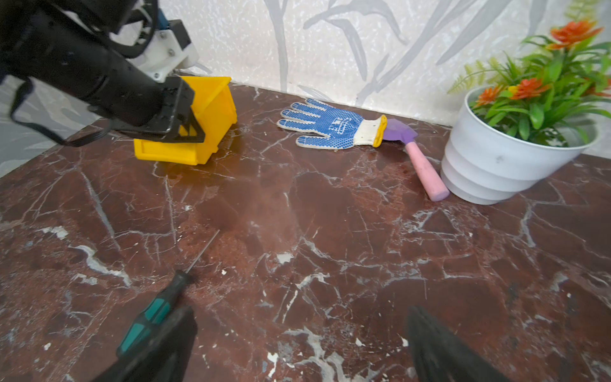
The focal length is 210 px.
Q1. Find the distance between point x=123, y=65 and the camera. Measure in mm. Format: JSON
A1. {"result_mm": 220}

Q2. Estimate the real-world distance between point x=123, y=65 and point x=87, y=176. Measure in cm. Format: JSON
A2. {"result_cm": 28}

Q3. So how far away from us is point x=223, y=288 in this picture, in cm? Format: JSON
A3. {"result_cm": 26}

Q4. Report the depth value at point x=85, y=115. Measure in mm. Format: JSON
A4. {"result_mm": 545}

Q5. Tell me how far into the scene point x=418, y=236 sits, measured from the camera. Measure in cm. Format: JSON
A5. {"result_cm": 29}

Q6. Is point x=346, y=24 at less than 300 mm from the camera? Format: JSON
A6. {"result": false}

